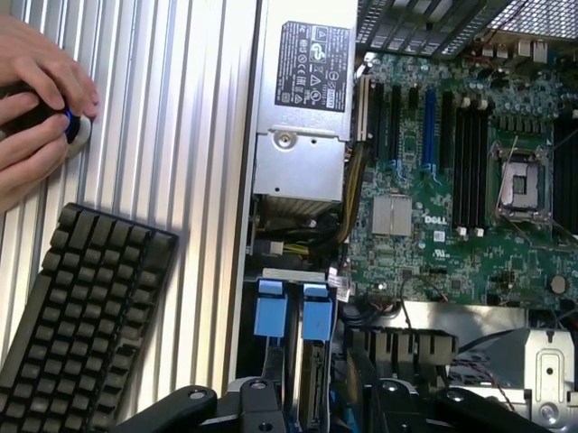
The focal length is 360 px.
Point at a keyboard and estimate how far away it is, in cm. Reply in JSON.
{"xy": [81, 316], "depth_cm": 35.7}
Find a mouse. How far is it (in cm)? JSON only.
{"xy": [74, 127], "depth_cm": 37.8}
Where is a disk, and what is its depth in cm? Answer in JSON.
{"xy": [316, 325], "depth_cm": 24.8}
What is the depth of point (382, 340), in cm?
31.4
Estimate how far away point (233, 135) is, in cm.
41.8
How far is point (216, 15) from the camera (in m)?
0.428
